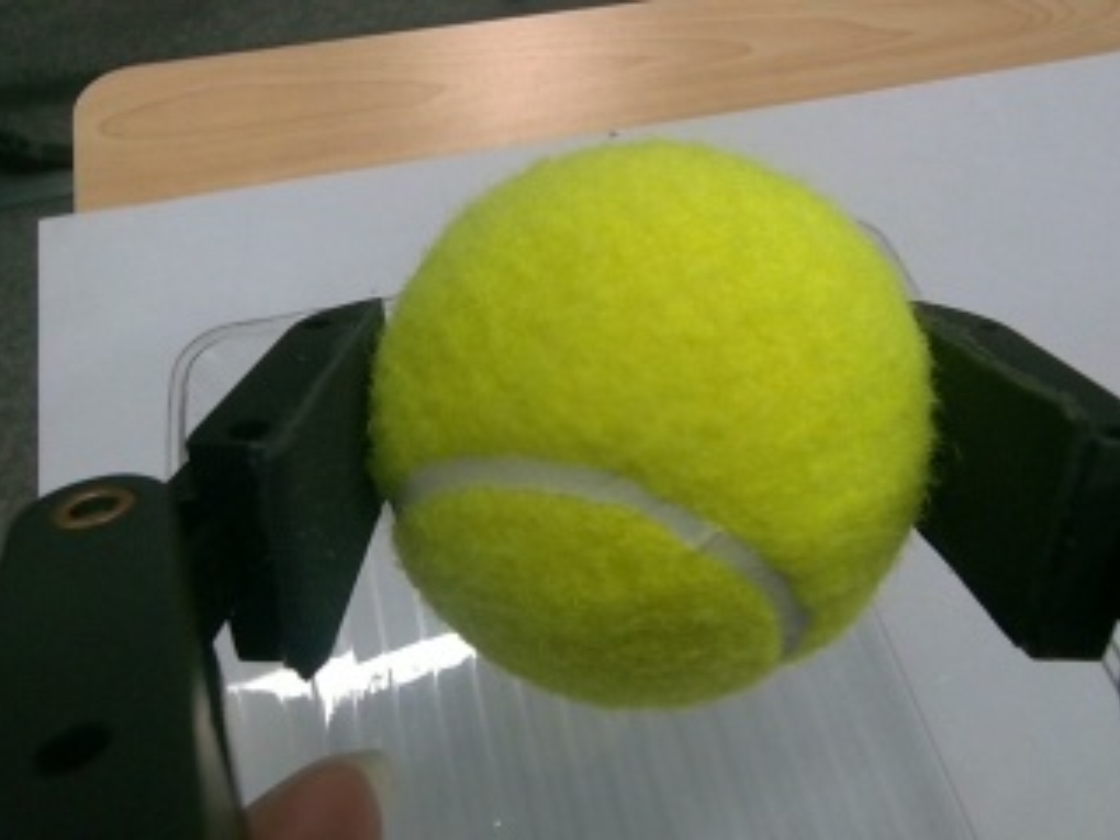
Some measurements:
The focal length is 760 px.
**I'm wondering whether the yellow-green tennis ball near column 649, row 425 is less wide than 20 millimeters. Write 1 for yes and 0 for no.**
0

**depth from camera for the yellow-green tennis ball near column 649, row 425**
Roughly 59 millimeters from the viewpoint.

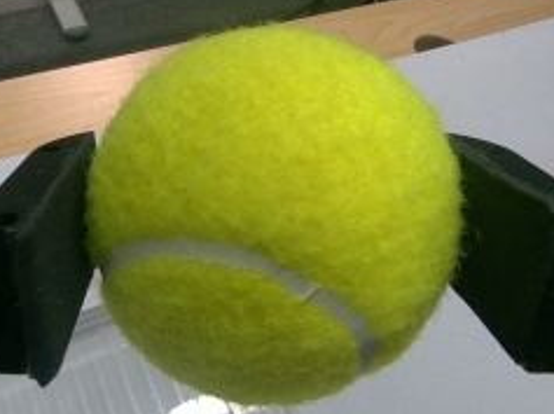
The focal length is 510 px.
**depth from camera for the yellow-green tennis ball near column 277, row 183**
Roughly 60 millimeters from the viewpoint.

